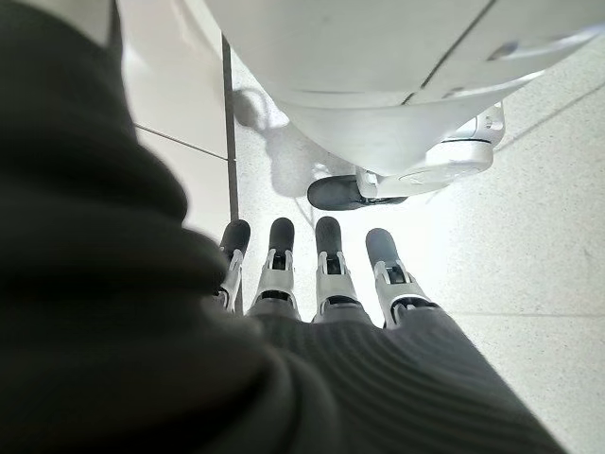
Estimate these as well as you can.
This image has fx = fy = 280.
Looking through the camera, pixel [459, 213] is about 52.0 centimetres away.
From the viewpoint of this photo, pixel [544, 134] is 47.3 centimetres away.
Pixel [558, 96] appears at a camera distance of 46.2 centimetres.
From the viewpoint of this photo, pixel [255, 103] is 57.7 centimetres away.
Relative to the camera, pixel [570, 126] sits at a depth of 46.0 centimetres.
